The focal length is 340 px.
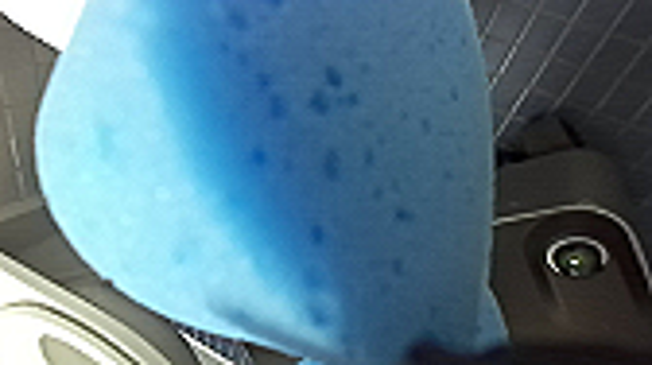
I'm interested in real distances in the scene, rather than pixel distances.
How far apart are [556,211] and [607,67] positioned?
0.319 metres

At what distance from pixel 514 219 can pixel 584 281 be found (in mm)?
100

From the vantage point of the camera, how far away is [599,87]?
525 mm

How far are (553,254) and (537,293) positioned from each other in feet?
0.196

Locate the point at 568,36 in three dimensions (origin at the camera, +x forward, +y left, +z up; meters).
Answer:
(0.514, -0.385, 0.227)

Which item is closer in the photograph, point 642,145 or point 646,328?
point 646,328

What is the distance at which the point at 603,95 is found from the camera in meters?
0.527

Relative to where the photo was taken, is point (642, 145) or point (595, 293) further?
point (642, 145)

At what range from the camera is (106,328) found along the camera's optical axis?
2.126 feet

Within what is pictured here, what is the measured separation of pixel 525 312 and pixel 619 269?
10.7 centimetres

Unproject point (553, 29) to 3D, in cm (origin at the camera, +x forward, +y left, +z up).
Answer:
(51.6, -36.3, 24.0)

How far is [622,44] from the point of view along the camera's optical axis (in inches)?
19.39

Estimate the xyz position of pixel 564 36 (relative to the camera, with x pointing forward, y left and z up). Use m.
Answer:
(0.515, -0.380, 0.228)

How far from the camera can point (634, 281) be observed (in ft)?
1.156

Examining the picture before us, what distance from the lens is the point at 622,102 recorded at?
0.521 m

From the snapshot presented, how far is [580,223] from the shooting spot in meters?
0.354

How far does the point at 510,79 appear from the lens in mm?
568

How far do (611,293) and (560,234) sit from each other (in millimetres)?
83

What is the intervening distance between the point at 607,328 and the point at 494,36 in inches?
17.30

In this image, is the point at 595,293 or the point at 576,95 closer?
the point at 595,293

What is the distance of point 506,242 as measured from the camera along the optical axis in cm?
39.1
